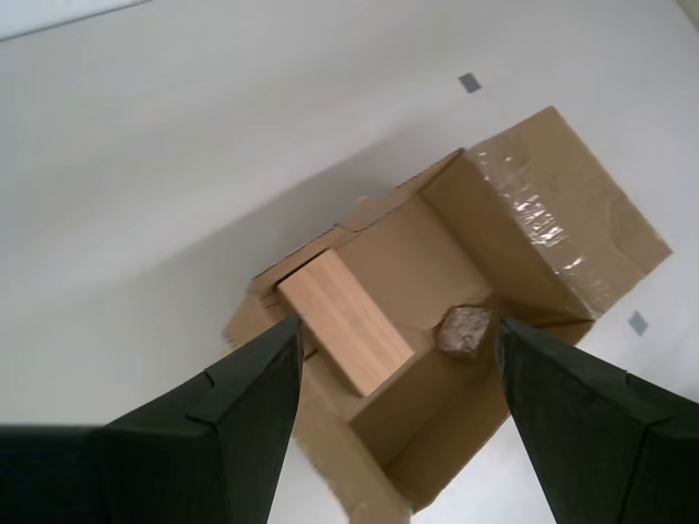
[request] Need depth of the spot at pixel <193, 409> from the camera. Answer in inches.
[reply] 2.4 inches
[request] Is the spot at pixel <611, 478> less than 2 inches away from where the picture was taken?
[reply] no
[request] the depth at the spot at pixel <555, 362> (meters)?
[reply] 0.078 meters
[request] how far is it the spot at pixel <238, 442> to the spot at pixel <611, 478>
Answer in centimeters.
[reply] 5.7 centimeters
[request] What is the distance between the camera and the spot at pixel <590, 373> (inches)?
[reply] 2.9 inches
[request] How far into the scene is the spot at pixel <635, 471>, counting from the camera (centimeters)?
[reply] 6.0 centimeters
